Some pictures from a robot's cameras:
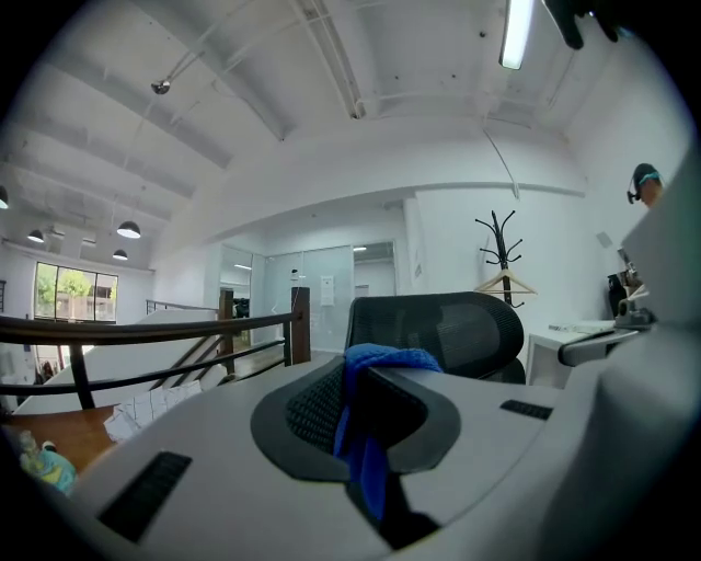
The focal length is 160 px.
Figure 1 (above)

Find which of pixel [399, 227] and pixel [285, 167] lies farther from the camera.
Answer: pixel [399, 227]
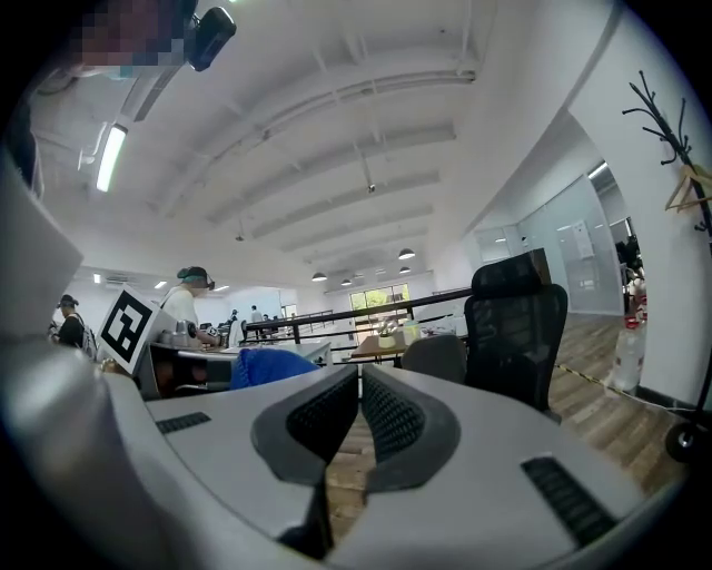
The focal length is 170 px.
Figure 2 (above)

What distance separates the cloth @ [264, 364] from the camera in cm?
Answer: 13
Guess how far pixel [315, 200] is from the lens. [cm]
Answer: 386
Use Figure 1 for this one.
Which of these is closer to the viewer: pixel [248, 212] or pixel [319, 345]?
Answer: pixel [248, 212]
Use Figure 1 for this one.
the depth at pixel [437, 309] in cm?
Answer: 27
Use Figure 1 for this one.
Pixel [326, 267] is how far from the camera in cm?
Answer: 372
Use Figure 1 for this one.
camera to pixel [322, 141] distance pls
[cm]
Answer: 179
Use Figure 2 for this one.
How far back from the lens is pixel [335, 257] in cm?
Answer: 628
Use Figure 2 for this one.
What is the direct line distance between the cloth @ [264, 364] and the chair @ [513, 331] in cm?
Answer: 91
